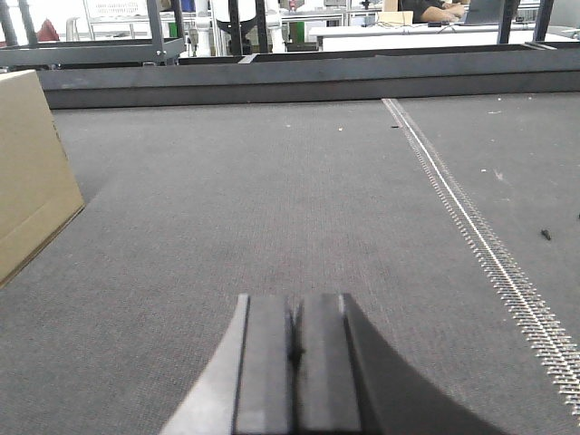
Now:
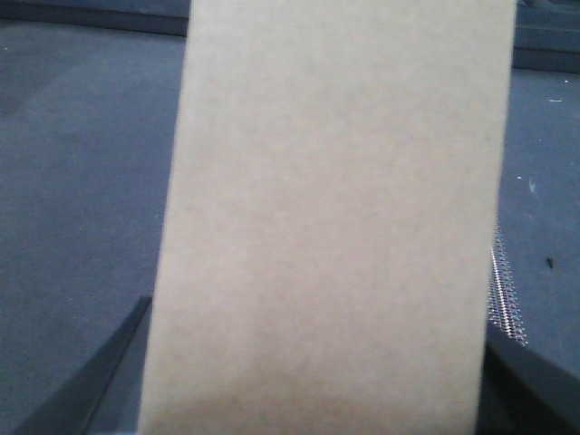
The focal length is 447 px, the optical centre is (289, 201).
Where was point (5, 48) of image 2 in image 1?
out of view
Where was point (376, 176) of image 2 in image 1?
out of view
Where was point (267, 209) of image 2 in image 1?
out of view
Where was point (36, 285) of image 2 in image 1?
out of view
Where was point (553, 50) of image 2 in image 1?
[480, 73]
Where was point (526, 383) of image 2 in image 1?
on the gripper
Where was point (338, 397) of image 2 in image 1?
out of view
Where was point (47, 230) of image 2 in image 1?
out of view
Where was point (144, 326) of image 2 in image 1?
on the gripper
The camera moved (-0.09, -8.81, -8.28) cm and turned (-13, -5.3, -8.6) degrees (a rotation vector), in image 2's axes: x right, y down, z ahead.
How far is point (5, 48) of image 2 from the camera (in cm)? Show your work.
In image 1: out of view, so can't triangulate
Depth: about 87.6 cm
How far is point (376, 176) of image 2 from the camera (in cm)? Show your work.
In image 1: out of view, so can't triangulate
Depth: about 7.4 cm
